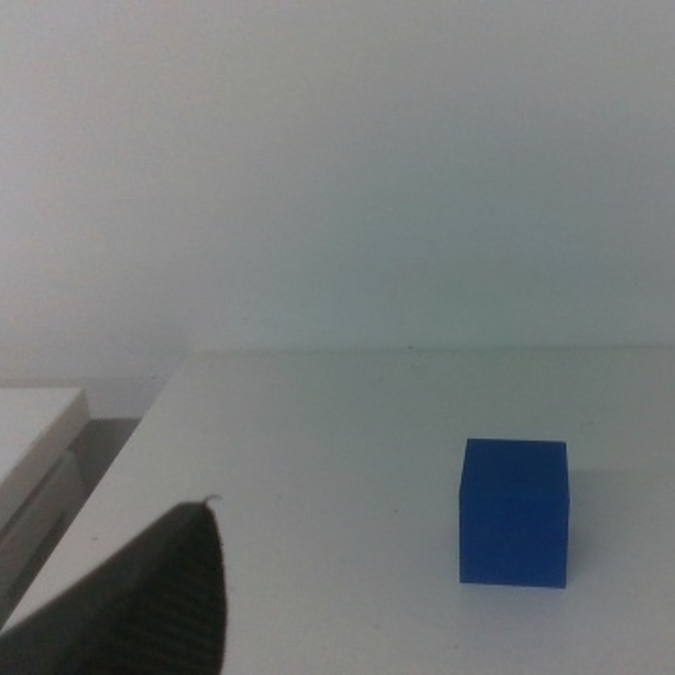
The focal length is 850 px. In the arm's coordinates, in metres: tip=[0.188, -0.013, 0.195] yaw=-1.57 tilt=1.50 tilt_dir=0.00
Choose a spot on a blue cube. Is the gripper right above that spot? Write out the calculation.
Blue cube: at (516, 469)
Spot straight below the gripper: below the picture
Gap right in the picture: about 0.030 m
Gap up in the picture: about 0.241 m
Picture right, in the arm's axes = (cos(yaw), sin(yaw)) = (cos(-1.57), sin(-1.57)) = (0.001, -1.000)
Picture up, in the arm's axes = (-sin(yaw), cos(yaw)) = (1.000, 0.001)
Move = gap right * picture right + gap up * picture up = 0.030 * (0.001, -1.000) + 0.241 * (1.000, 0.001) = (0.241, -0.030) m
Goal = tip + move = (0.188, -0.013) + (0.241, -0.030) = (0.429, -0.043) m
Length of the move = sqrt(0.241^2 + (-0.030)^2) = 0.243 m
Lined up (within 0.02 m)? 0.243 >= 0.02, so no
